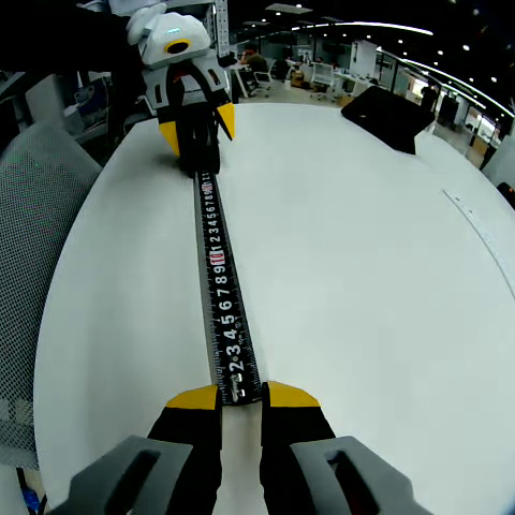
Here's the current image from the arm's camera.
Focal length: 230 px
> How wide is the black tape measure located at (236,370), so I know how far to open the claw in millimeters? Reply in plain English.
It measures about 26 mm.
